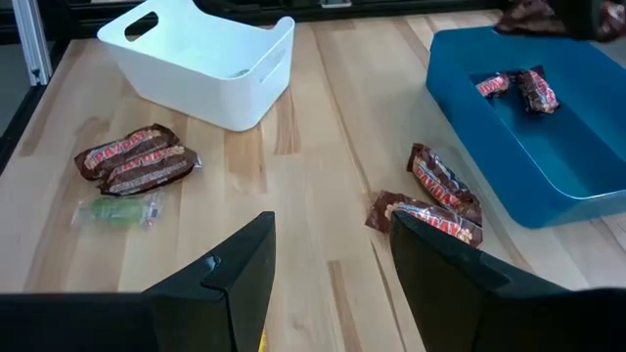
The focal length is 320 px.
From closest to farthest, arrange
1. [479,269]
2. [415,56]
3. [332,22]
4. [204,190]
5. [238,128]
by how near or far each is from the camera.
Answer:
[479,269] < [204,190] < [238,128] < [415,56] < [332,22]

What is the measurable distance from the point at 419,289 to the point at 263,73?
301mm

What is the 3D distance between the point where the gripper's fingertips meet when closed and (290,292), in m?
0.178

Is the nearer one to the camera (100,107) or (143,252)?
(143,252)

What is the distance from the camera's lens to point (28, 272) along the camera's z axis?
27.0 cm

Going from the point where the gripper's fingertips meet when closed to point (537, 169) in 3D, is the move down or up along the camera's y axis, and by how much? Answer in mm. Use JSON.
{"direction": "up", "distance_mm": 22}

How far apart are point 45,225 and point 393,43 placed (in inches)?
19.39

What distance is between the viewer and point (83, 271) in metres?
0.271

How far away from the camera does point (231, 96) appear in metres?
0.325

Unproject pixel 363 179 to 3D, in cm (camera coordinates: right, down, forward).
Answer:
(5.3, 0.6, 33.7)

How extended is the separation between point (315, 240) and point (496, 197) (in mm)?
192

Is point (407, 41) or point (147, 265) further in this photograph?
point (407, 41)

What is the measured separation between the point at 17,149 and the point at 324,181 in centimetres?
34.2

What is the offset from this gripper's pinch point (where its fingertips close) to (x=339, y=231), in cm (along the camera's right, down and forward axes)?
(1.5, 3.5, 19.1)

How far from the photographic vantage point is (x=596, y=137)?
14.92 inches

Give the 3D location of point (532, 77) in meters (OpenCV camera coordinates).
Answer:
(0.277, -0.121, 0.399)

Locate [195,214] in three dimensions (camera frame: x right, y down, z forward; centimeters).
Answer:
(-11.3, 3.9, 30.8)

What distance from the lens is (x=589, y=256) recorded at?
0.289 m

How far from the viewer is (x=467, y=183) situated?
0.336 metres

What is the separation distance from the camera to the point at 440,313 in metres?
0.078

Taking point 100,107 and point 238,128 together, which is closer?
point 238,128

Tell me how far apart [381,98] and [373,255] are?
217 millimetres

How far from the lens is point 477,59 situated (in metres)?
0.428

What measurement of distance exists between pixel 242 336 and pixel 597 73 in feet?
1.633

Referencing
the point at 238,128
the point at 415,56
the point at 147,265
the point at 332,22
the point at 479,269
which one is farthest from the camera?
the point at 332,22

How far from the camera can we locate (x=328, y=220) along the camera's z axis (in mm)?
307

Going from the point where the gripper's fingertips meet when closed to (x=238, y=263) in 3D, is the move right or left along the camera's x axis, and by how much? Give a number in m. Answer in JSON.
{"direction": "left", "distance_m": 0.027}
